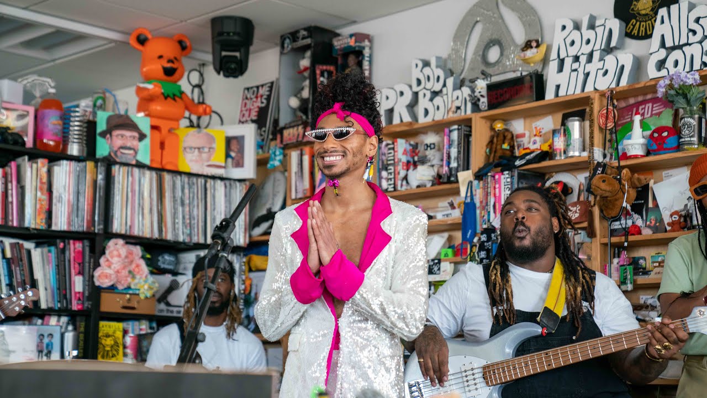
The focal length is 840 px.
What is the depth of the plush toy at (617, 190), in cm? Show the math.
Endpoints: (590, 179), (652, 179)
Actual size ≈ 26.9 cm
Size in the image = 652 - 590 = 62 px
Depth = focal length · actual size / size in the image = 840 · 26.9 / 62 = 364.5 cm
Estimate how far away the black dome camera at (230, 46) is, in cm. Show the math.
Endpoints: (233, 15), (233, 78)
Actual size ≈ 38.3 cm
Size in the image = 78 - 15 = 63 px
Depth = focal length · actual size / size in the image = 840 · 38.3 / 63 = 510.7 cm
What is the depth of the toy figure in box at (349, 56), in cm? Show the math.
Endpoints: (367, 33), (368, 79)
Actual size ≈ 27.3 cm
Size in the image = √((368 - 367)² + (79 - 33)²) = 46 px
Depth = focal length · actual size / size in the image = 840 · 27.3 / 46 = 498.5 cm
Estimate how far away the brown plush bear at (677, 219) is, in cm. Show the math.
Endpoints: (676, 210), (676, 232)
Actual size ≈ 9.3 cm
Size in the image = 232 - 210 = 22 px
Depth = focal length · actual size / size in the image = 840 · 9.3 / 22 = 355.1 cm
